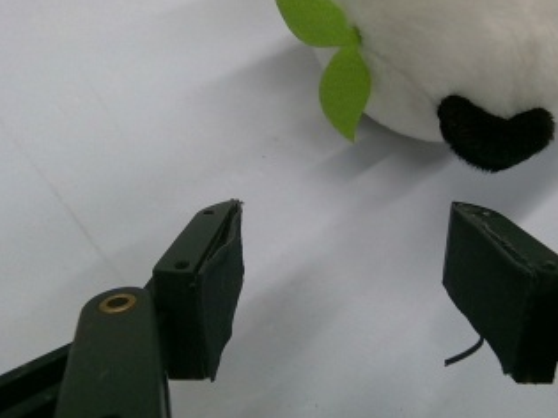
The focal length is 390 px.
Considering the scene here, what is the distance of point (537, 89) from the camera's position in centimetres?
11.3

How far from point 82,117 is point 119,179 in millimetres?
39

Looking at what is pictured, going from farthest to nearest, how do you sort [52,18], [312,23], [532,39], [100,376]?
[52,18] → [312,23] → [532,39] → [100,376]

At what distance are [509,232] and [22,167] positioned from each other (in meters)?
0.173

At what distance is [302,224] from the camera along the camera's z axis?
0.492ft

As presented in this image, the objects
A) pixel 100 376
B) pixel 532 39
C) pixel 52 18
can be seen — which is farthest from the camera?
pixel 52 18

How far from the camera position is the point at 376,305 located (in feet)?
0.443

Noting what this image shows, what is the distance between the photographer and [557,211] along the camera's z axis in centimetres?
15.5

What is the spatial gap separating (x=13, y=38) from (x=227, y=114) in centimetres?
11.5

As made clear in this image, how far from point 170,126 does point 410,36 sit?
0.106 metres

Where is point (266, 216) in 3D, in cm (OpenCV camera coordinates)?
(-0.4, 0.3, 15.1)

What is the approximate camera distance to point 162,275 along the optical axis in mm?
70

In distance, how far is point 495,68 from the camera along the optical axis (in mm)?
108

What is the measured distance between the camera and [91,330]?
0.206ft

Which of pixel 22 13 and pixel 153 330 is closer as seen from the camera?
pixel 153 330

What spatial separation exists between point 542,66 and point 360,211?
0.078 meters

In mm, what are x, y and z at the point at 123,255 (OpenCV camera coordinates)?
(-55, 17, 143)

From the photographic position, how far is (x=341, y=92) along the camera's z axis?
135mm

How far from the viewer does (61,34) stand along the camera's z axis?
200 millimetres

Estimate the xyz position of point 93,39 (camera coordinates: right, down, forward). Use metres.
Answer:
(-0.092, -0.084, 0.199)

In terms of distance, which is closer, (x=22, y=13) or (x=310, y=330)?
(x=310, y=330)

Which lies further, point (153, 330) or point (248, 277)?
point (248, 277)

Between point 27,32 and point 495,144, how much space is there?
0.720ft
